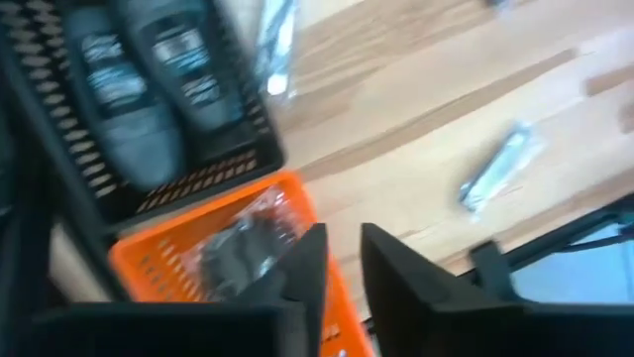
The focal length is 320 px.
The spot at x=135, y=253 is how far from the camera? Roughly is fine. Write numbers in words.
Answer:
eighteen centimetres
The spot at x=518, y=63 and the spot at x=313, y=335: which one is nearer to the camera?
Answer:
the spot at x=313, y=335
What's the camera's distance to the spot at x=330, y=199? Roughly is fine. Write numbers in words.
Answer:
twenty-five centimetres
